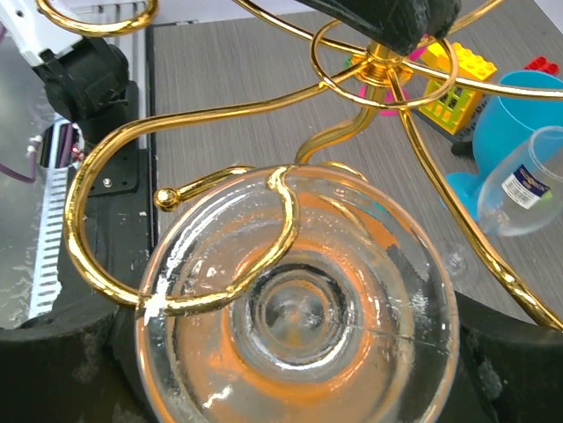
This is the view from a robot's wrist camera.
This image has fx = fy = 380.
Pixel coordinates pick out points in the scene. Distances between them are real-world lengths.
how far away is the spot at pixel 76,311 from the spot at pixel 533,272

19.2 in.

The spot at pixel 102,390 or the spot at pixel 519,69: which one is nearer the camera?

The spot at pixel 102,390.

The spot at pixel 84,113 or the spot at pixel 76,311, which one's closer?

The spot at pixel 76,311.

